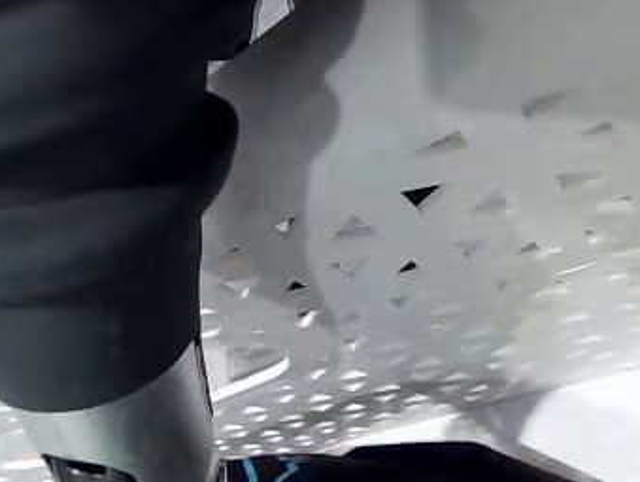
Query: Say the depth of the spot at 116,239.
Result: 2.2 inches
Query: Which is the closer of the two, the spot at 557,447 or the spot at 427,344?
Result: the spot at 427,344
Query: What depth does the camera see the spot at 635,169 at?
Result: 4.5 inches
